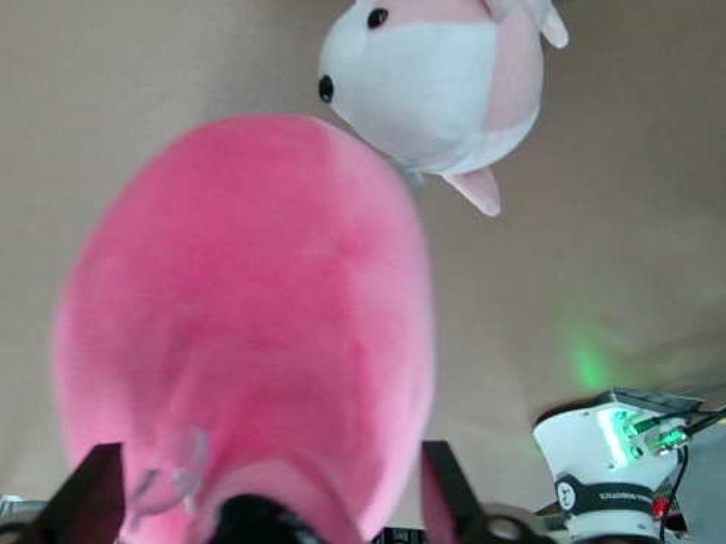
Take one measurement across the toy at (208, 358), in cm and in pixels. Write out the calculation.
True span ≈ 13.0 cm
Edges: (53, 358), (433, 358)
Span in the image = 433 - 53 = 380 px
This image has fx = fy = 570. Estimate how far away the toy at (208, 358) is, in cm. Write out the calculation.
Depth = focal length × true span / span in the image = 570 × 13.0 / 380 = 19.5 cm
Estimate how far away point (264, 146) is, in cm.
21.1
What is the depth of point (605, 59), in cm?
42.4
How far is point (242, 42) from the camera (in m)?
0.42
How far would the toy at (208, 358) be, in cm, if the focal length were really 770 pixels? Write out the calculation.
Depth = focal length × true span / span in the image = 770 × 13.0 / 380 = 26.3 cm
